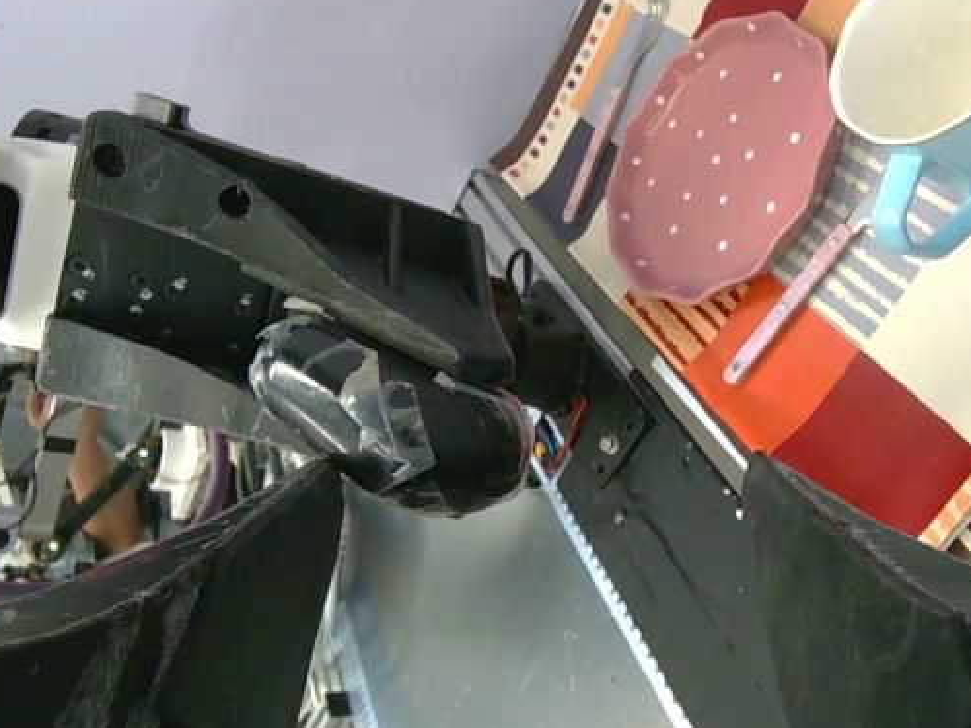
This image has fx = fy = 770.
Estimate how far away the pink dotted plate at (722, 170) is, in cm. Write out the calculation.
Actual size ≈ 19.0 cm
Edges: (639, 287), (813, 36)
Size in the image = √((813 - 639)² + (287 - 36)²) = 305 px
Distance = focal length · actual size / size in the image = 770 · 19.0 / 305 = 48.0 cm
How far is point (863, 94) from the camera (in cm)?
31.9
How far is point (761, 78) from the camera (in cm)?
49.3
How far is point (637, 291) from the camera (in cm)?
53.3
